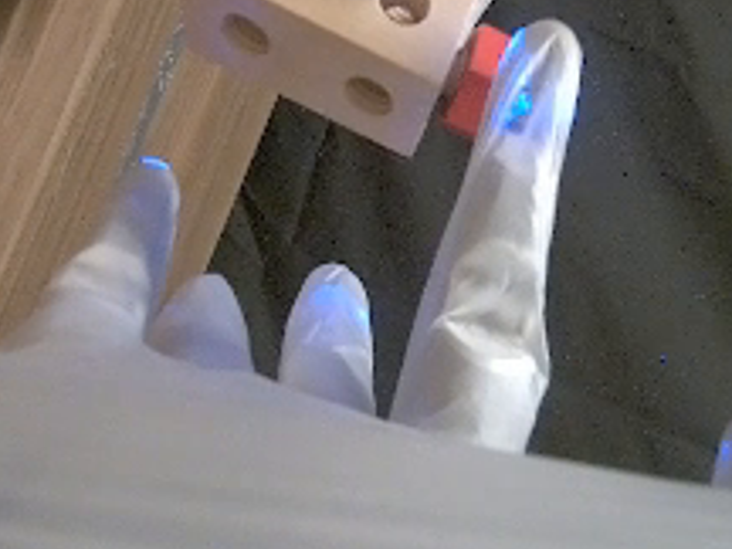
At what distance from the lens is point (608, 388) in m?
0.693

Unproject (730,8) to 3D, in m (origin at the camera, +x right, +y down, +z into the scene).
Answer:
(0.336, -0.226, 0.690)

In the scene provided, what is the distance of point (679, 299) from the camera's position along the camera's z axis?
0.691m

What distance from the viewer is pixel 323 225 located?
0.683 meters

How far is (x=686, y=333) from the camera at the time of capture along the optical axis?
0.690 m

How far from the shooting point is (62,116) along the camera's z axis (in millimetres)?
345

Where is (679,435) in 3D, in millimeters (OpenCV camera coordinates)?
(291, 138, 691)

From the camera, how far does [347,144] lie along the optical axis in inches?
26.84

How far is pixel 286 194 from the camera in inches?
27.00

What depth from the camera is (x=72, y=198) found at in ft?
1.260

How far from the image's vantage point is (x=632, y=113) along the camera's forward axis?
0.692 m
